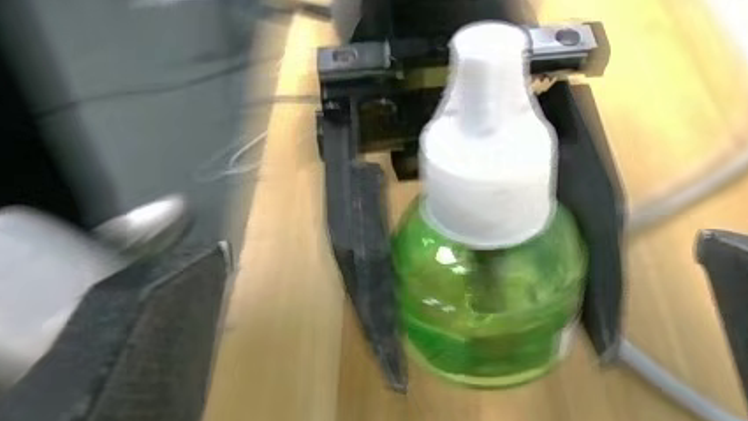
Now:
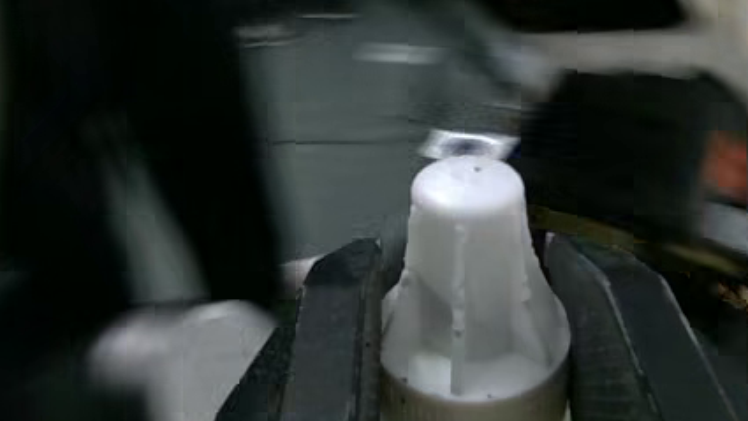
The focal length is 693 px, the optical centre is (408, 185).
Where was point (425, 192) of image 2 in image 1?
moved
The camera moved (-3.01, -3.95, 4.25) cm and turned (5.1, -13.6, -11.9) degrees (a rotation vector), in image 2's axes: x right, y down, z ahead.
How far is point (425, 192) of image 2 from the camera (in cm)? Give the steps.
Match in image 1: it moved, so can't triangulate
Estimated depth ≈ 8.4 cm
